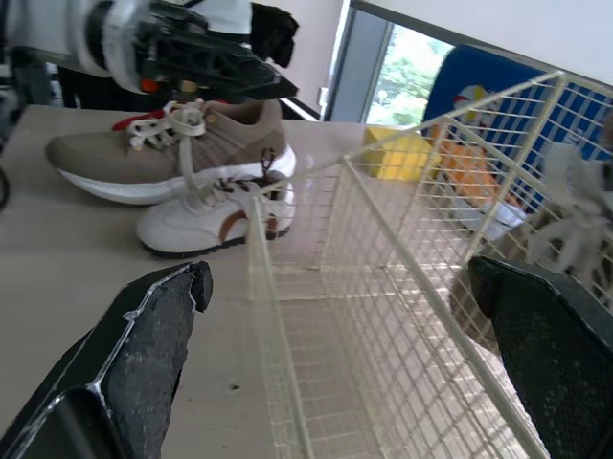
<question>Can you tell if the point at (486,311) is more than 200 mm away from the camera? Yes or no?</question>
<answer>no</answer>
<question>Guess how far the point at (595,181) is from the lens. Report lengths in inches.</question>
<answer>approximately 5.8 in</answer>
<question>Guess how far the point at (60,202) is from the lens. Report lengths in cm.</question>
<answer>approximately 38.9 cm</answer>
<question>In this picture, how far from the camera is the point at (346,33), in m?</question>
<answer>approximately 1.314 m</answer>
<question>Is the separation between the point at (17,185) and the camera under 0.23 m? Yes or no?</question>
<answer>no</answer>
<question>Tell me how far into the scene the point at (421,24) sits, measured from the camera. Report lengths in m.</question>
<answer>approximately 1.040 m</answer>
